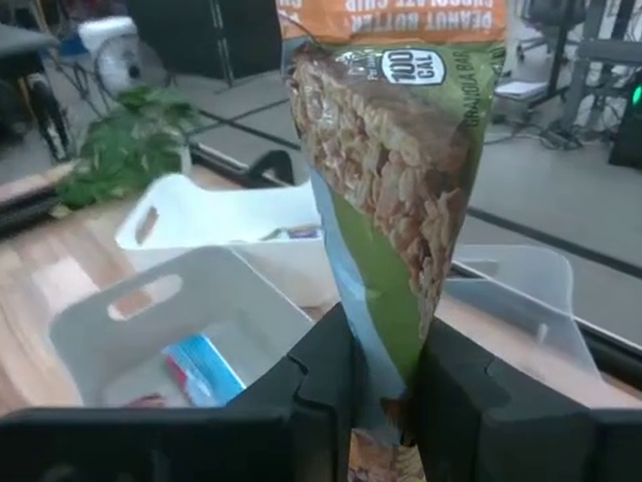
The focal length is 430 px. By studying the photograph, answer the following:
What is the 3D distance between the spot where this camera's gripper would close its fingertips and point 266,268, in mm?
272

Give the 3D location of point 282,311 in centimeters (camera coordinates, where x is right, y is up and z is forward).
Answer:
(-2.7, -5.0, 31.0)

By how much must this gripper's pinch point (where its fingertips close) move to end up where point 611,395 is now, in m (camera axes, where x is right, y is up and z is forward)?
(0.192, -0.090, 0.190)

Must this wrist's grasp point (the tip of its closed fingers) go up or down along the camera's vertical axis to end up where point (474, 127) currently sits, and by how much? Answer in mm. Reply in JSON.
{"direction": "up", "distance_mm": 37}

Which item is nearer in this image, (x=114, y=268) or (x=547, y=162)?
(x=114, y=268)

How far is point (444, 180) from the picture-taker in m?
0.071

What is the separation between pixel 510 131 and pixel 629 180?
0.866m

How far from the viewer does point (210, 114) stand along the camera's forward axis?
3.555 m

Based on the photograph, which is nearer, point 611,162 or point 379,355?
point 379,355

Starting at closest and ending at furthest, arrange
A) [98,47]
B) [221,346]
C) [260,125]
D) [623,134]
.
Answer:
[221,346], [623,134], [260,125], [98,47]

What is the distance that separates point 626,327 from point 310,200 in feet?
4.783

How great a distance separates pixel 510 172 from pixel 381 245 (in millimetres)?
2660

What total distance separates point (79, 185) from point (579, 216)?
7.094ft

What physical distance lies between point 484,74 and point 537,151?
2.953m

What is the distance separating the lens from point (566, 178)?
2.356 m

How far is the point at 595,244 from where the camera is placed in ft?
6.094

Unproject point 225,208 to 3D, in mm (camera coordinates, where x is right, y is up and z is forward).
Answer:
(-106, 37, 491)

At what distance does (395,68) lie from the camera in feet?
0.239

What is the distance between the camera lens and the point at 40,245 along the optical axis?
0.541 meters

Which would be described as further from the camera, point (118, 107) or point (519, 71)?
point (519, 71)

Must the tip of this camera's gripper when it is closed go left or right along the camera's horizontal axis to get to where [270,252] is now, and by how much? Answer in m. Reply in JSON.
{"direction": "left", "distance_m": 0.056}

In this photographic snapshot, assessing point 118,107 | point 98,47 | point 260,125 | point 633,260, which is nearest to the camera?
point 118,107

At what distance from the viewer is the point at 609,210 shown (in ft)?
6.747

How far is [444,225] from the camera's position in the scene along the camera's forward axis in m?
0.074

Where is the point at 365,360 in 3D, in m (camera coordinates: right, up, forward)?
(0.009, -0.023, 0.083)

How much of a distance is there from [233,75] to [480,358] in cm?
418.0

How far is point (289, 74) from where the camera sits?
78mm
